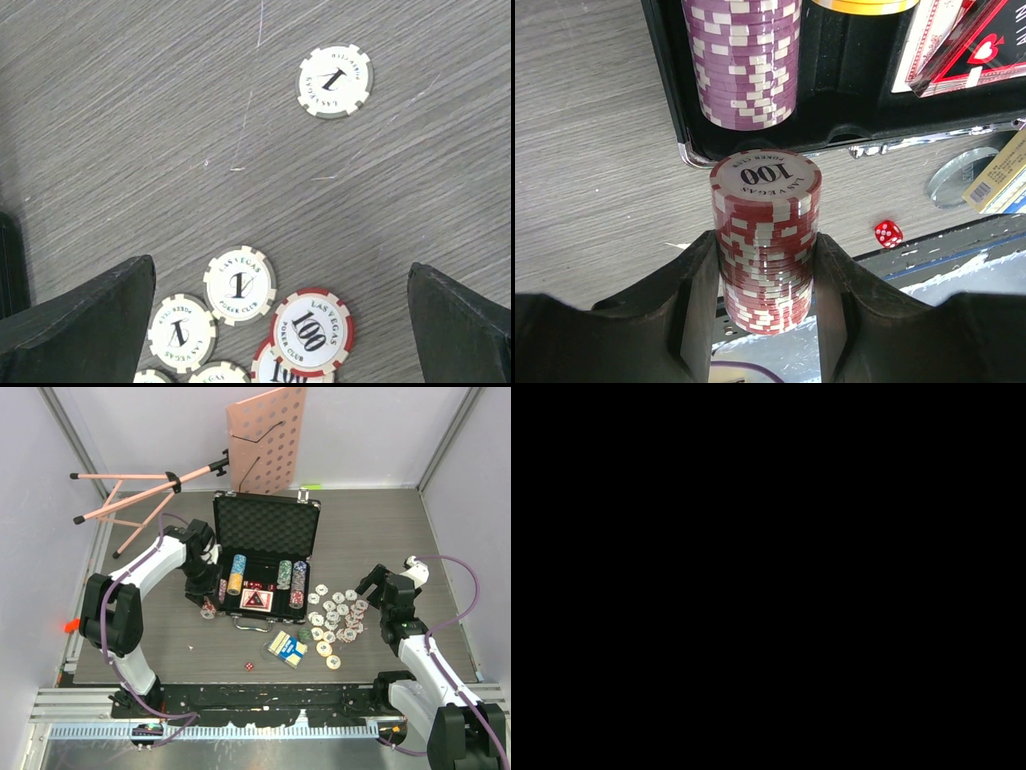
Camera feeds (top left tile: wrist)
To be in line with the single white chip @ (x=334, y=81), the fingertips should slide 26 mm right.
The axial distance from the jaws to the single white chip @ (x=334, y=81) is 122 mm.
